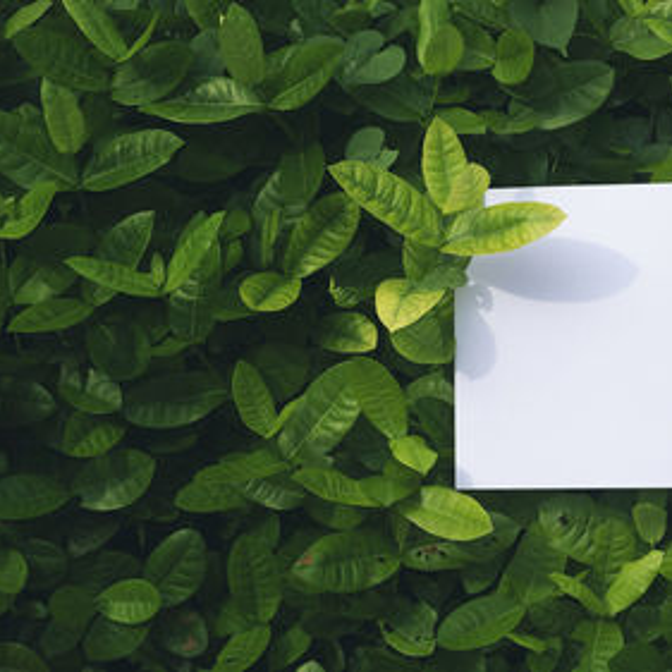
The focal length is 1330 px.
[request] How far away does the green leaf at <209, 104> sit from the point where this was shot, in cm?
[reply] 66.3cm
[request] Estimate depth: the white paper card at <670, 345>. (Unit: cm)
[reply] 66.3cm
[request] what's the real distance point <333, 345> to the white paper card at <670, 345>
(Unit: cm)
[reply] 17.0cm
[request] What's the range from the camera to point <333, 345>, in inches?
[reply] 26.6in
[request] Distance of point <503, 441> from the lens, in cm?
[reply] 66.6cm
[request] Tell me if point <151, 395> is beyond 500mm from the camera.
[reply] yep
